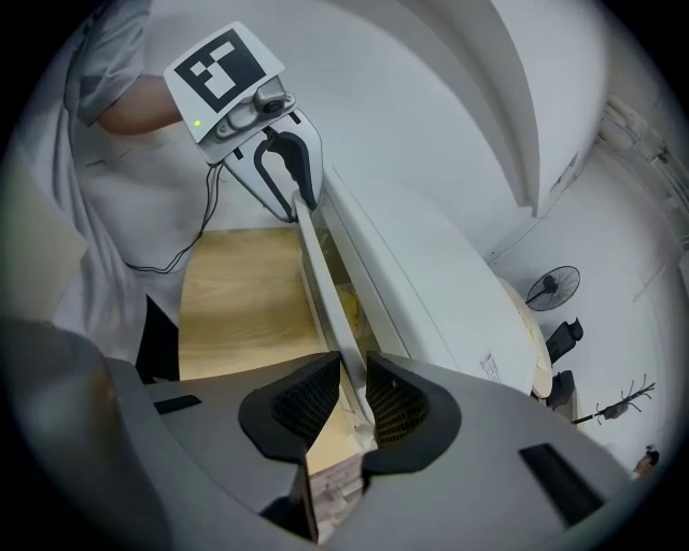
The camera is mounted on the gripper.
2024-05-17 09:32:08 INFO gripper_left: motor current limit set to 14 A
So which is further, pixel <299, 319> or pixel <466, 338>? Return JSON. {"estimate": "pixel <299, 319>"}
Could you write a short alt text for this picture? Fisheye view of two grippers holding the edge of a partly open white drawer or door.
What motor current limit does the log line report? 14 A
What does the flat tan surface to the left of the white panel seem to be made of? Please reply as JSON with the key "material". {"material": "wood"}
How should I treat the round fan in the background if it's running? Keep fingers away from the blades.
